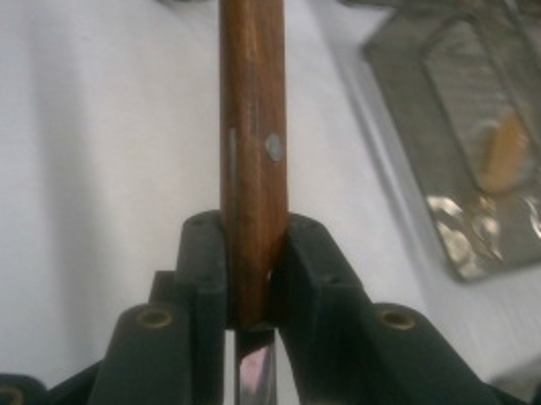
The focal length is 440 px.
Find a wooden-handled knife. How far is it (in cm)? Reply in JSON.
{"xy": [253, 147], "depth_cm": 9.1}
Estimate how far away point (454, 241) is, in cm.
21.7
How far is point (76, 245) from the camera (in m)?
0.154
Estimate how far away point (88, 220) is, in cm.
15.8
